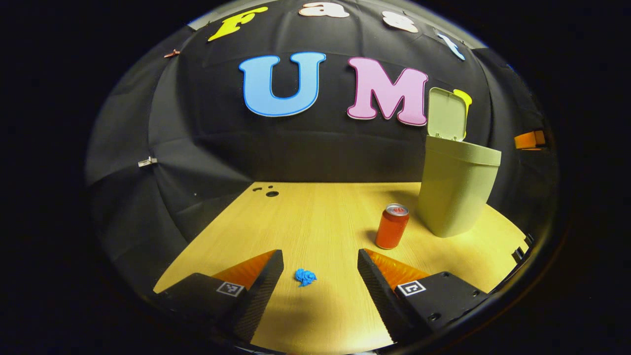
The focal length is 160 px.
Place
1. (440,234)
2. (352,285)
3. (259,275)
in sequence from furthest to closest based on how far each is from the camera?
1. (440,234)
2. (352,285)
3. (259,275)

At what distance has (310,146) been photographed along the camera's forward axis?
0.605 metres

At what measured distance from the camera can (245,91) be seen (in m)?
0.466

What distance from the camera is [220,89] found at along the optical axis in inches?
17.74

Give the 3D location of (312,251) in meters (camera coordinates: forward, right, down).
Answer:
(0.329, -0.010, 0.181)

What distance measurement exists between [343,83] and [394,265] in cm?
61.3

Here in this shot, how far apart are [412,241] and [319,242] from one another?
253mm

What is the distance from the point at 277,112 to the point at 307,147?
195 mm

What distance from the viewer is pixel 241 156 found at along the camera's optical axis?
0.624 meters

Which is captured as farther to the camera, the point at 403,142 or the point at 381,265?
the point at 403,142

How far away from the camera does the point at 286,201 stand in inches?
22.19

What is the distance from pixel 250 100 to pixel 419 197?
2.376 ft

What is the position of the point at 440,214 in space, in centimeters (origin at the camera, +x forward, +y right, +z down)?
(32.4, 33.8, 10.1)

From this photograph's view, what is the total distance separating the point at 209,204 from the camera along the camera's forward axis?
0.644 metres

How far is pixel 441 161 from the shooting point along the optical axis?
317 millimetres

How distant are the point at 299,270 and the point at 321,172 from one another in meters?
0.478

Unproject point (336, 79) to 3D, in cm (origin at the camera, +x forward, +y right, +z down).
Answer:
(46.2, 7.3, -42.6)

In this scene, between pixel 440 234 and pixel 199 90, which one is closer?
pixel 440 234

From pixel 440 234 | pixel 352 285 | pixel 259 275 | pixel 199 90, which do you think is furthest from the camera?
pixel 199 90

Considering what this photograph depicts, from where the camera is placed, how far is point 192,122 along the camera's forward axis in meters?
0.502

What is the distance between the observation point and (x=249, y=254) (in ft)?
1.000

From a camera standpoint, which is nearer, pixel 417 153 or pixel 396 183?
pixel 417 153

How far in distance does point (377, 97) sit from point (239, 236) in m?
0.697
